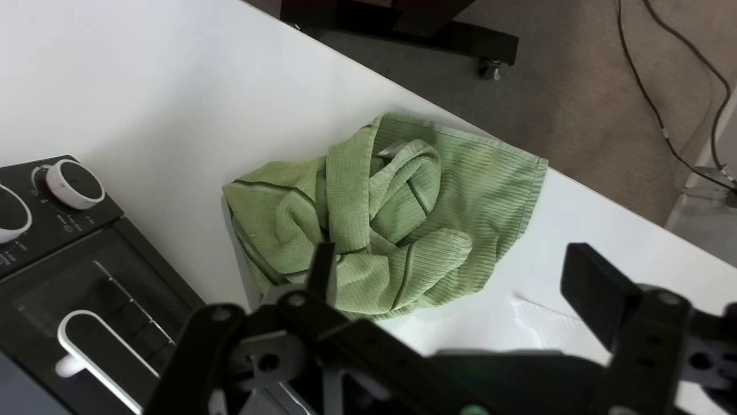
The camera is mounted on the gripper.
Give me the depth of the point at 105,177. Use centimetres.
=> 42.0 centimetres
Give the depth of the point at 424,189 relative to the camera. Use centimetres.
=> 44.0 centimetres
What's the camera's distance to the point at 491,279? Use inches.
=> 20.0 inches
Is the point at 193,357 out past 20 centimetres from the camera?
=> No
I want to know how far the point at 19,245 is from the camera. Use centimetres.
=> 28.5 centimetres
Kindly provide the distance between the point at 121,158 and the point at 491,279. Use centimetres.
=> 42.5 centimetres
